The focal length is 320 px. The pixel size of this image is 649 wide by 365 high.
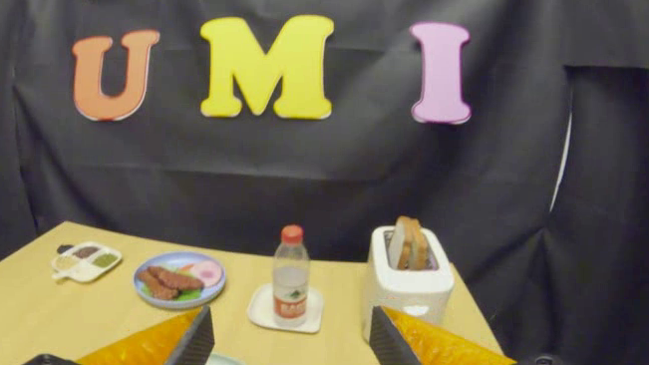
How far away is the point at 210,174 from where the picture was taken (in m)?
0.843

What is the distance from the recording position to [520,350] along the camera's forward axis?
0.791 meters

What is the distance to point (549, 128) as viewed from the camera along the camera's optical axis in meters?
0.757

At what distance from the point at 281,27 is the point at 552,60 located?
79.1cm

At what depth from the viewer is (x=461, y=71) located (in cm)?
75.0

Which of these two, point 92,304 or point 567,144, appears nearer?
point 92,304

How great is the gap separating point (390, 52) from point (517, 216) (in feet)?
2.160

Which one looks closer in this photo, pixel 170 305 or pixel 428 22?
pixel 170 305

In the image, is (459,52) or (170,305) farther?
(459,52)

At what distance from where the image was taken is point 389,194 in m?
0.855

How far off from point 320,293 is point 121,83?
2.806 ft

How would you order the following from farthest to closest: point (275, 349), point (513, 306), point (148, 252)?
point (513, 306), point (148, 252), point (275, 349)

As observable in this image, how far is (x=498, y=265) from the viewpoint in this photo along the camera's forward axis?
2.923ft

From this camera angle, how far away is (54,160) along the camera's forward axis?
797 millimetres

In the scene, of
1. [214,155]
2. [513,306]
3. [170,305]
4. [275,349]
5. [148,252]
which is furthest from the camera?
[513,306]

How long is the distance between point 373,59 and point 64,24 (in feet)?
3.489

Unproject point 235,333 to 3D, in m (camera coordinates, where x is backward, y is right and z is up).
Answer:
(-0.502, -0.153, -0.314)

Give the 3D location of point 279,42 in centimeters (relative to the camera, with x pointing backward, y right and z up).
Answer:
(-75.6, -11.1, 41.7)

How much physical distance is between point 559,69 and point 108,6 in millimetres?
1419

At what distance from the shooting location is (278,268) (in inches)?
19.36

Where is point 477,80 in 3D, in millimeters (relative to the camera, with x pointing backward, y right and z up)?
(-756, 418, 309)

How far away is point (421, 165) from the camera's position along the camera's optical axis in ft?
2.732

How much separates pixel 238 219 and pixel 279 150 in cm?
25.5
